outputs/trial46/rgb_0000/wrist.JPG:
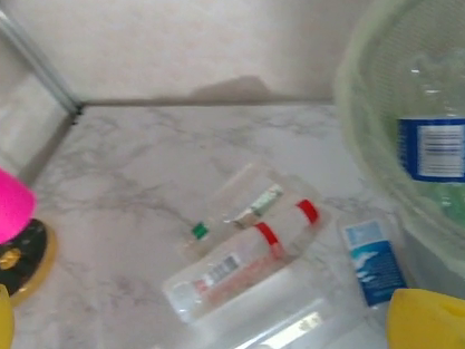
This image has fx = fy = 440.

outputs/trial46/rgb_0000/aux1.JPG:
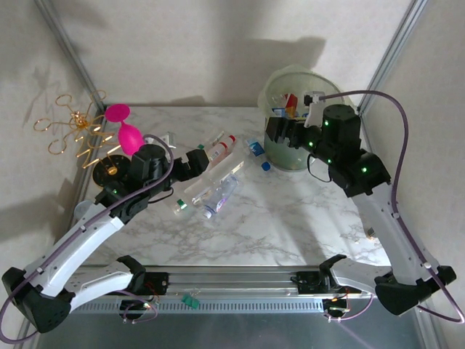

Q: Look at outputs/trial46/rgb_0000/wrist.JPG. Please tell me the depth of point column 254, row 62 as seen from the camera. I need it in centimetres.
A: 67.9
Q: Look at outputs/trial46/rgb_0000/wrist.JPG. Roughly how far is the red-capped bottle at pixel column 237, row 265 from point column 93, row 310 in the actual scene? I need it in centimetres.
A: 23.2
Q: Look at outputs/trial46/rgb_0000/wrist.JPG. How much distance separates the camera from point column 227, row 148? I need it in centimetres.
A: 69.2
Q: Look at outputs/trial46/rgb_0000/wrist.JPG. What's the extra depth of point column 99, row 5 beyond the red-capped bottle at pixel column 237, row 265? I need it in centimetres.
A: 16.9
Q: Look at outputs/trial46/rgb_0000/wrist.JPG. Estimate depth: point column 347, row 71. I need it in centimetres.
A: 28.6
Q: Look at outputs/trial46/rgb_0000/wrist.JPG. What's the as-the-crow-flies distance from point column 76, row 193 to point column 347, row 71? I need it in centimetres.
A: 59.9
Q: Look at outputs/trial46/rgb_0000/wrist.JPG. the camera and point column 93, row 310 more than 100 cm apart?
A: no
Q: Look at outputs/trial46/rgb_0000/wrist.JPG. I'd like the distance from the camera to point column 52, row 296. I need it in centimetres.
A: 64.0
